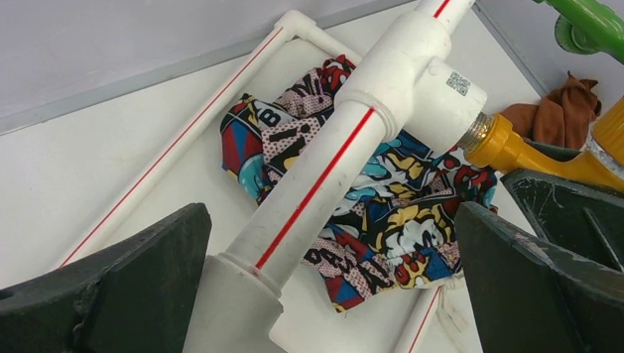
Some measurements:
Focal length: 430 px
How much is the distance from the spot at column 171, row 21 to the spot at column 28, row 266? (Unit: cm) 33.0
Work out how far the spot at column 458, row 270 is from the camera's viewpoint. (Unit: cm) 53.1
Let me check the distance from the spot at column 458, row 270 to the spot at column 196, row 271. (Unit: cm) 45.9
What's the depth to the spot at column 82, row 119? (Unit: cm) 55.7
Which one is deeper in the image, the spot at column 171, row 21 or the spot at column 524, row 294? spot at column 171, row 21
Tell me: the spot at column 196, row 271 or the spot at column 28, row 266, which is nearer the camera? spot at column 196, row 271
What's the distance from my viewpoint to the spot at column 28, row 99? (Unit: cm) 54.9
